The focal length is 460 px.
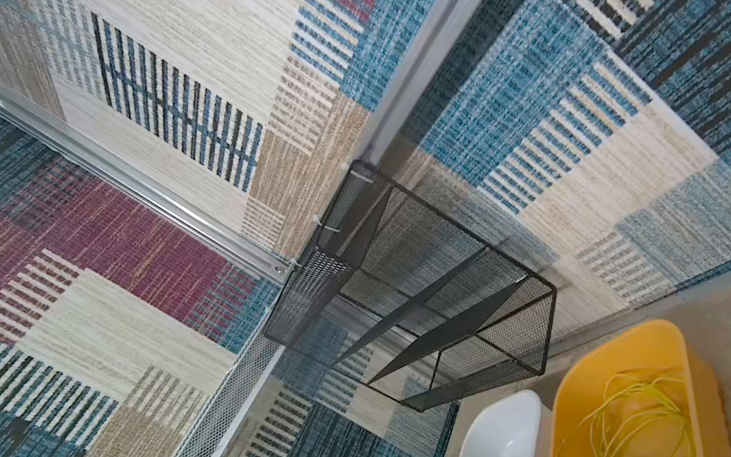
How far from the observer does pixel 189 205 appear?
0.884 metres

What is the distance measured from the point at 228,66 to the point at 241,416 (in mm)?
445

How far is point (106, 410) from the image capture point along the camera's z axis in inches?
28.69

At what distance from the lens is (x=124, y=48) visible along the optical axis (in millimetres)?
656

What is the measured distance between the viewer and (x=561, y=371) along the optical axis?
1.974 feet

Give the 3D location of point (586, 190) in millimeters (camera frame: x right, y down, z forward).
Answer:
(249, -39, 497)

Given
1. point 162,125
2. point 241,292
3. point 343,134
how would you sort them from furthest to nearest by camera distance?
point 241,292
point 162,125
point 343,134

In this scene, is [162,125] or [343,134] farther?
[162,125]

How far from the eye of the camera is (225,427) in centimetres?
70.8

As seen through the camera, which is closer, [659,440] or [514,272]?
[659,440]

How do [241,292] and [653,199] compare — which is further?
[241,292]

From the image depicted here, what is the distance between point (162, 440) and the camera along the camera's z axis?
2.403ft

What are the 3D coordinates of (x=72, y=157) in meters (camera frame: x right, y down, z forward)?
(-0.473, -0.099, 0.878)

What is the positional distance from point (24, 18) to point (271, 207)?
14.07 inches

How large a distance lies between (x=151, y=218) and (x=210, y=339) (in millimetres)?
225

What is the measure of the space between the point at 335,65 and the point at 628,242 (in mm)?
382

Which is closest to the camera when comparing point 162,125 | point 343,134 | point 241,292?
point 343,134

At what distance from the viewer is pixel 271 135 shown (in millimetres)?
654

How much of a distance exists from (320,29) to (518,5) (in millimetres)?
201

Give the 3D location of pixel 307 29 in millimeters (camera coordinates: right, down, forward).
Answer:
(-53, -185, 517)

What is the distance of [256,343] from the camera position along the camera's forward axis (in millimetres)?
753

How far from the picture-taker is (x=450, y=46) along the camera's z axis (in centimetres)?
39.6

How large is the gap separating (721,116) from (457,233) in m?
0.330
